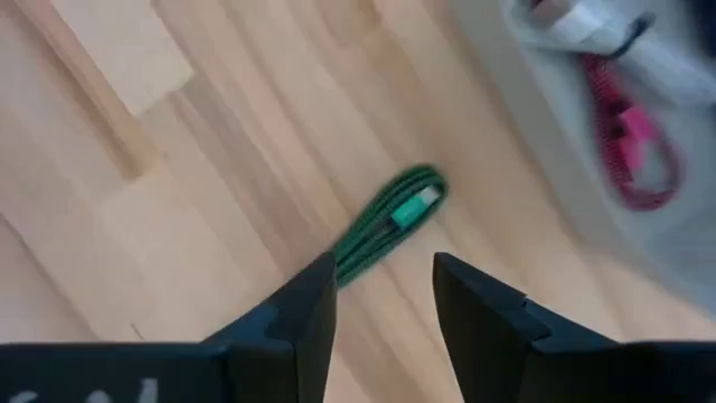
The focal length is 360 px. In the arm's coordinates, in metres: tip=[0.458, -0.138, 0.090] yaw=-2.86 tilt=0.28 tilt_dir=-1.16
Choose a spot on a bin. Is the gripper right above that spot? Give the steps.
Bin: pixel (671, 242)
Spot straight below the gripper: (381, 225)
Error right in the image ≈ 0.164 m
Error up in the image ≈ -0.010 m
Image right, in the arm's axes = (cos(yaw), sin(yaw)) = (cos(-2.86), sin(-2.86)) = (-0.961, -0.278)
Image up, in the arm's axes = (-sin(yaw), cos(yaw)) = (0.278, -0.961)
Move = error right * image right + error up * image up = 0.164 * (-0.961, -0.278) + (-0.010) * (0.278, -0.961) = (-0.160, -0.036) m
Goal = tip + move = (0.458, -0.138) + (-0.160, -0.036) = (0.298, -0.174) m
Distance to move = sqrt((-0.160)^2 + (-0.036)^2) = 0.164 m
Lined up (within 0.02 m)? 0.164 >= 0.02, so no
